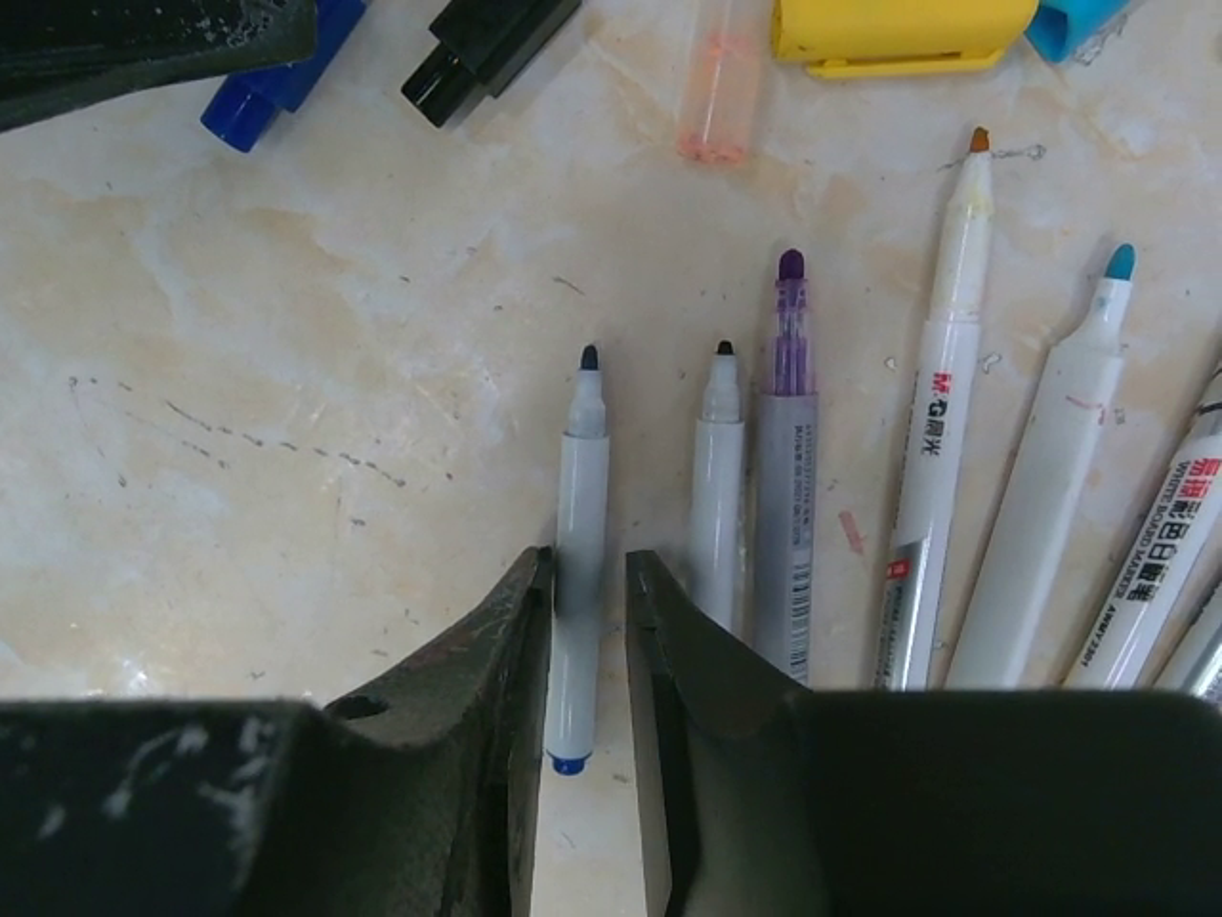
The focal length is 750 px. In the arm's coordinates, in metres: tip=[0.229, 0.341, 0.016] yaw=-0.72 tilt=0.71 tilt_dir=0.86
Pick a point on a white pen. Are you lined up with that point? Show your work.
White pen: at (951, 329)
Spot straight below the gripper: (592, 566)
Offset right in the image ≈ 0.064 m
Offset up in the image ≈ 0.047 m
Image right, in the arm's axes = (cos(yaw), sin(yaw)) = (cos(-0.72), sin(-0.72)) = (0.752, -0.659)
Image up, in the arm's axes = (-sin(yaw), cos(yaw)) = (0.659, 0.752)
Move = offset right · image right + offset up · image up = 0.064 · (0.752, -0.659) + 0.047 · (0.659, 0.752) = (0.079, -0.007) m
Target = tip + move = (0.229, 0.341) + (0.079, -0.007) = (0.308, 0.334) m
Distance to move = √(0.079² + (-0.007)²) = 0.079 m
Lined up (within 0.02 m)? 0.079 ≥ 0.02, so no
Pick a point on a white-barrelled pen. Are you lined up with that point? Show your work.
White-barrelled pen: at (718, 428)
Spot straight below the gripper: (592, 566)
Offset right in the image ≈ 0.023 m
Offset up in the image ≈ 0.028 m
Image right, in the arm's axes = (cos(yaw), sin(yaw)) = (cos(-0.72), sin(-0.72)) = (0.752, -0.659)
Image up, in the arm's axes = (-sin(yaw), cos(yaw)) = (0.659, 0.752)
Move = offset right · image right + offset up · image up = 0.023 · (0.752, -0.659) + 0.028 · (0.659, 0.752) = (0.036, 0.006) m
Target = tip + move = (0.229, 0.341) + (0.036, 0.006) = (0.265, 0.347) m
Distance to move = √(0.036² + 0.006²) = 0.036 m
Lined up (within 0.02 m)? 0.036 ≥ 0.02, so no
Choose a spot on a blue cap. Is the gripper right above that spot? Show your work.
Blue cap: at (252, 96)
Spot straight below the gripper: (592, 566)
Offset right in the image ≈ -0.058 m
Offset up in the image ≈ 0.085 m
Image right, in the arm's axes = (cos(yaw), sin(yaw)) = (cos(-0.72), sin(-0.72)) = (0.752, -0.659)
Image up, in the arm's axes = (-sin(yaw), cos(yaw)) = (0.659, 0.752)
Move = offset right · image right + offset up · image up = -0.058 · (0.752, -0.659) + 0.085 · (0.659, 0.752) = (0.012, 0.102) m
Target = tip + move = (0.229, 0.341) + (0.012, 0.102) = (0.241, 0.443) m
Distance to move = √(0.012² + 0.102²) = 0.103 m
Lined up (within 0.02 m)? 0.103 ≥ 0.02, so no
